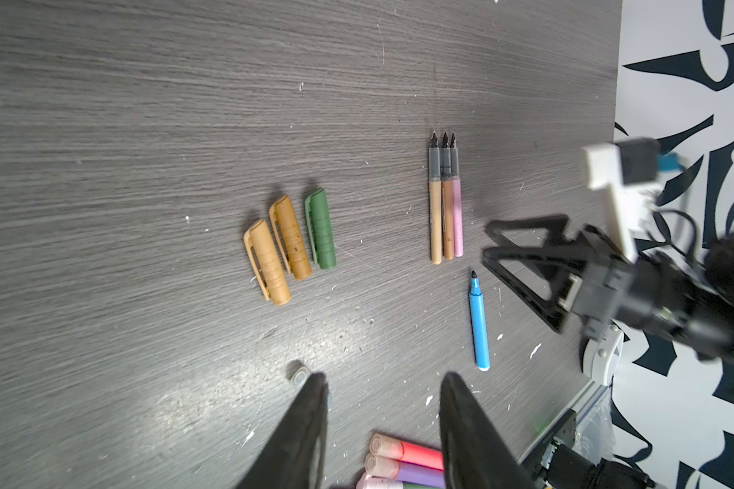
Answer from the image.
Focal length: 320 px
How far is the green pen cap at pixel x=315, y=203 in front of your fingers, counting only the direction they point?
It's 151 mm.
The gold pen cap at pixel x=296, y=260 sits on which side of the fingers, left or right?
Left, that's it.
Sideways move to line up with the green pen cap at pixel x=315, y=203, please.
From here, 46 mm to the left.
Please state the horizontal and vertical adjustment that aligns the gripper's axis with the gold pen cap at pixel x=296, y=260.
The gripper should go 59 mm to the left and 42 mm down.
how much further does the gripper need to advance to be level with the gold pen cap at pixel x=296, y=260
128 mm ahead.
